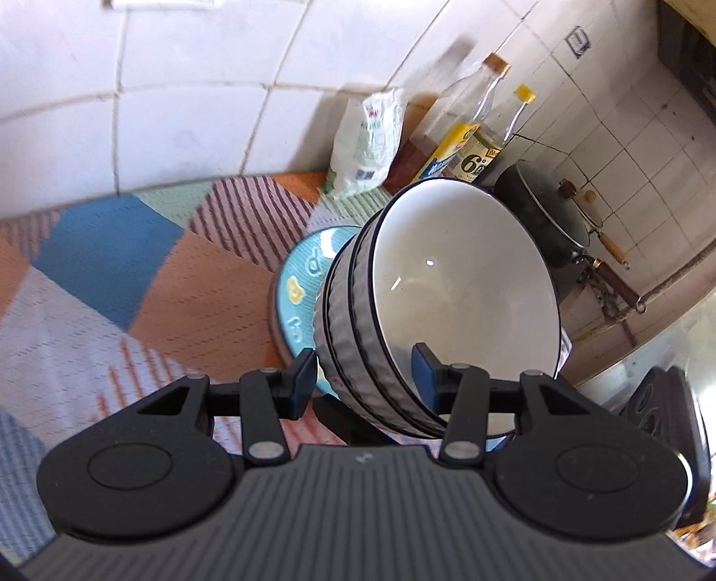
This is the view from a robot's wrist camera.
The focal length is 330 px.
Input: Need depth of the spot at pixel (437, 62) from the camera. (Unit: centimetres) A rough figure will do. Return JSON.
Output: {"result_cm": 36}
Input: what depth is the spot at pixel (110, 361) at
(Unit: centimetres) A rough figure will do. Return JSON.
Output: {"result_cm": 21}
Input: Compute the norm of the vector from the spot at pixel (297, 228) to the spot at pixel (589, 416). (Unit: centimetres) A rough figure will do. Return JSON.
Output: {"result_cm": 35}
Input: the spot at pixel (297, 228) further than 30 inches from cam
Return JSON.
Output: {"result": false}
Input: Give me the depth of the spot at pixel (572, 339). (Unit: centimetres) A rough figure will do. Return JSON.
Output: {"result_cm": 113}
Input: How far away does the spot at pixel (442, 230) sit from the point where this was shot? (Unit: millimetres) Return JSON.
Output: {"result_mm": 164}
